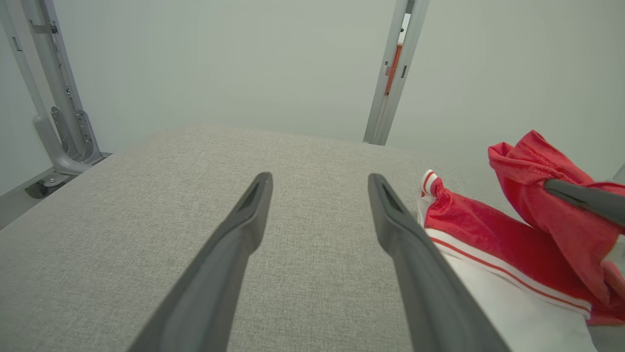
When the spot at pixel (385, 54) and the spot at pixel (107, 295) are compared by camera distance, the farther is the spot at pixel (385, 54).
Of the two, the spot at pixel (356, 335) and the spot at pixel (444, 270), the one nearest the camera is the spot at pixel (444, 270).
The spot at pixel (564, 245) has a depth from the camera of 0.181 metres.
